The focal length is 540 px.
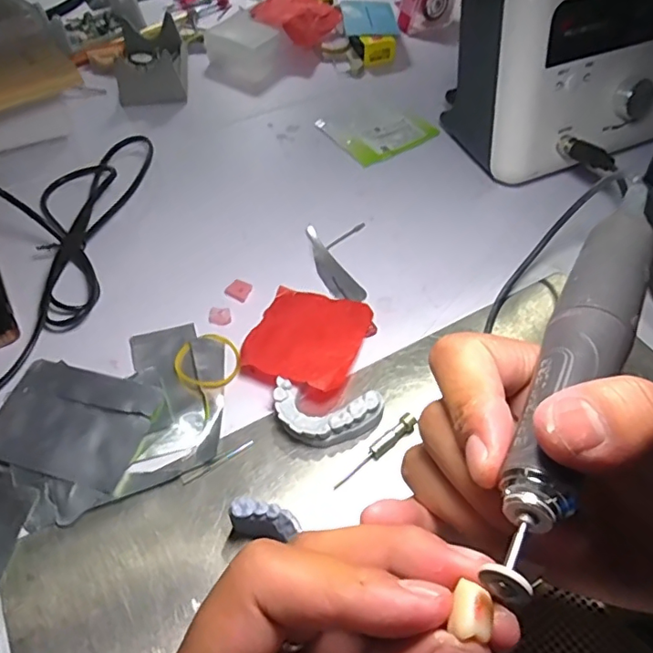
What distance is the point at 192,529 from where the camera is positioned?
28.4cm

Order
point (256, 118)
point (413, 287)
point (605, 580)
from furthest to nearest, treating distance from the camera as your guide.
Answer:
point (256, 118) → point (413, 287) → point (605, 580)

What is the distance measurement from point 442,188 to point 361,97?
0.492 ft

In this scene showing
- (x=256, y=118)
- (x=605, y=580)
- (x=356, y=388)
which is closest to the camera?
(x=605, y=580)

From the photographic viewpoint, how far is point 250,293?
38.4cm

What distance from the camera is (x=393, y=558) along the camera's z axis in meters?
0.152

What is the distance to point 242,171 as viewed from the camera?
1.555 feet

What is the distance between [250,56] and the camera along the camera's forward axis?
1.800 ft

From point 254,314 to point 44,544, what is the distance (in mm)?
181

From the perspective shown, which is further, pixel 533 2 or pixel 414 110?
pixel 414 110

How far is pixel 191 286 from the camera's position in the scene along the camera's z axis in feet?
1.284

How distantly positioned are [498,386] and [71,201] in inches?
15.33

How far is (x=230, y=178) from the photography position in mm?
468

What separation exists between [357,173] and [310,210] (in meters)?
0.064

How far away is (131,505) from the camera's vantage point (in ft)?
0.957

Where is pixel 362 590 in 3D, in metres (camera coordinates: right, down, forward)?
(0.009, 0.067, 0.136)

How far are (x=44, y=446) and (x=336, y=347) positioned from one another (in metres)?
0.180

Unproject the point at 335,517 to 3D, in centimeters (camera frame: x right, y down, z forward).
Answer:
(0.5, 10.0, 28.4)

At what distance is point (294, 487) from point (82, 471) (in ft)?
0.387

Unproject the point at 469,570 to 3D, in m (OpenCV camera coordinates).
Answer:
(0.037, 0.064, 0.141)

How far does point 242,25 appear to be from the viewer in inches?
22.05

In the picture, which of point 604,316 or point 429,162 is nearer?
point 604,316

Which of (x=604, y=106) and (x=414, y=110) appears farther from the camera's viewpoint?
(x=414, y=110)
